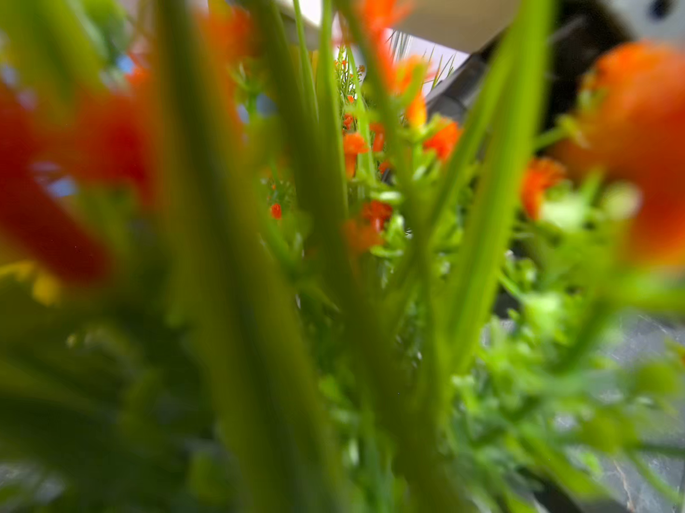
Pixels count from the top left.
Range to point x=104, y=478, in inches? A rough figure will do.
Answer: It's roughly 2 in from the lens.
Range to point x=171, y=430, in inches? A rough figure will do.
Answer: It's roughly 2 in from the lens.
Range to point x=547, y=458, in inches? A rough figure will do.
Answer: It's roughly 3 in from the lens.
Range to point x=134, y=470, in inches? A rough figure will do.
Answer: It's roughly 2 in from the lens.
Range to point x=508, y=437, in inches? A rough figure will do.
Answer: It's roughly 3 in from the lens.
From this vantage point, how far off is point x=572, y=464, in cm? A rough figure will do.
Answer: Depth: 7 cm.
